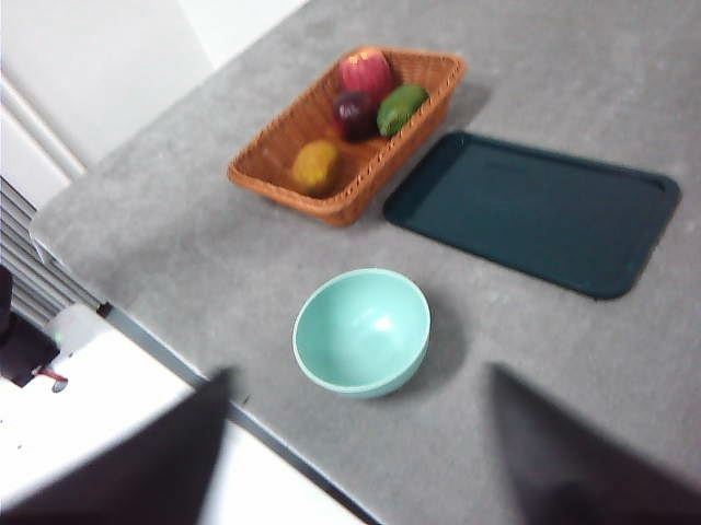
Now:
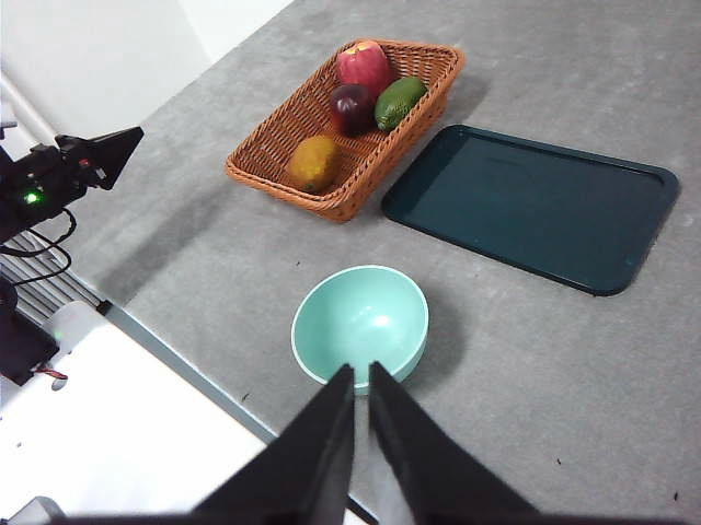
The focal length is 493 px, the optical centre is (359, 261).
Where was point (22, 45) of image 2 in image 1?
[26, 50]
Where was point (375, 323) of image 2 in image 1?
[376, 326]
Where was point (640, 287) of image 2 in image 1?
[641, 291]
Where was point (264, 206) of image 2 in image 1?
[266, 210]
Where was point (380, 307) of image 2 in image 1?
[382, 311]
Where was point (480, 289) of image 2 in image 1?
[481, 293]
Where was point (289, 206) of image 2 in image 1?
[291, 210]
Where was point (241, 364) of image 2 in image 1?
[242, 367]
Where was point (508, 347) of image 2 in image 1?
[510, 351]
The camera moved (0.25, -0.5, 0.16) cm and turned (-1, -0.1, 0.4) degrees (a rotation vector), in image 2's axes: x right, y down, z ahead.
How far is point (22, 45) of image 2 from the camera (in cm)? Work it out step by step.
Match in image 1: (26, 50)
Lens distortion: small
With the camera's turn undone = (26, 50) rotated by (1, 0.1, -0.4) degrees = (23, 42)
Shift in y = 42 - 45 = -3 px, too small to triangulate
Depth ≈ 122.6 cm
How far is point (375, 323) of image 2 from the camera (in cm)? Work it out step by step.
Match in image 1: (376, 326)
Lens distortion: small
With the camera's turn undone = (376, 326) rotated by (1, 0.1, -0.4) degrees = (377, 317)
Shift in y = 317 - 323 = -6 px, too small to triangulate
Depth ≈ 46.0 cm
